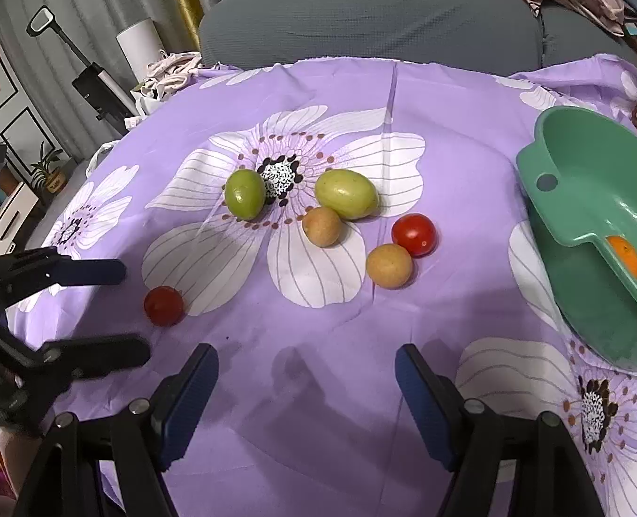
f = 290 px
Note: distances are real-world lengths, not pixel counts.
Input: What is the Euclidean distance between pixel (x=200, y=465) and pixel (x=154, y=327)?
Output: 10 cm
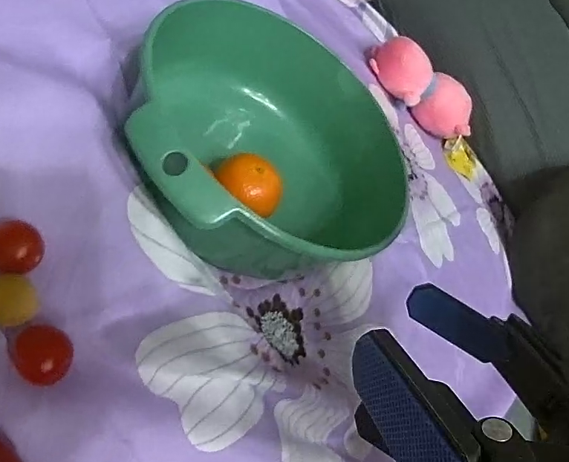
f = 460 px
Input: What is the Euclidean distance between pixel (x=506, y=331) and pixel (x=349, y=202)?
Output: 19 cm
